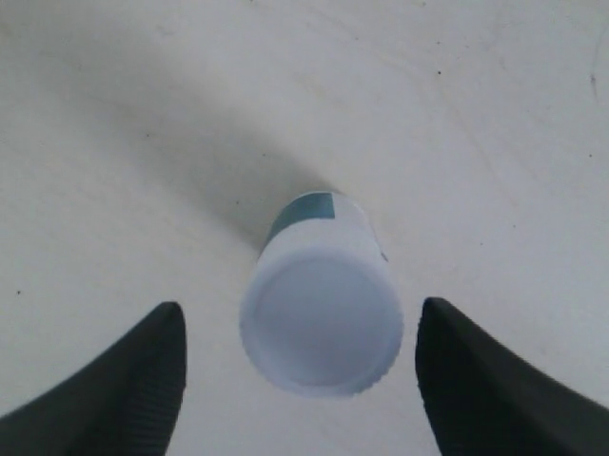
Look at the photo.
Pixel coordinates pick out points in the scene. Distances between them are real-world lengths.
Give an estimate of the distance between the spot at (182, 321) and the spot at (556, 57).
14.8 cm or so.
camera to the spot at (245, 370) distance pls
Looks like 18.7 cm.
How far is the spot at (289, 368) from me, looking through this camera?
About 10.2 cm from the camera.
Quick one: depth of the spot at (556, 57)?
Approximately 16.1 cm.
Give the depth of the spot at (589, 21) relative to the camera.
Roughly 15.9 cm.
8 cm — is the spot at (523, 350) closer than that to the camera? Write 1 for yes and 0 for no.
0
